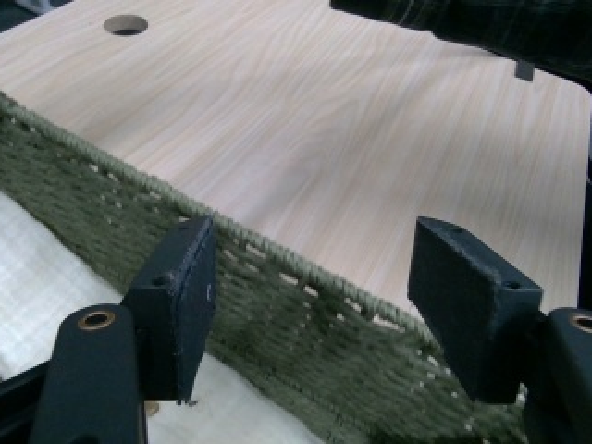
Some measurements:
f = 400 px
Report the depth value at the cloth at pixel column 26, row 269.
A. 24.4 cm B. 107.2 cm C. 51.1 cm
A. 24.4 cm
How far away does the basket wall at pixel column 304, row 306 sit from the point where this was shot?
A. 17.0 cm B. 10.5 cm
A. 17.0 cm
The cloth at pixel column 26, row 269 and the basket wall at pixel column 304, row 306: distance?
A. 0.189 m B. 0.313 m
A. 0.189 m
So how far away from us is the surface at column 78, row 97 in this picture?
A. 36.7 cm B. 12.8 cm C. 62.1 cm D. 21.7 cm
A. 36.7 cm
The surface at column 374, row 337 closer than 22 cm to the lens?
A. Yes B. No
A. Yes
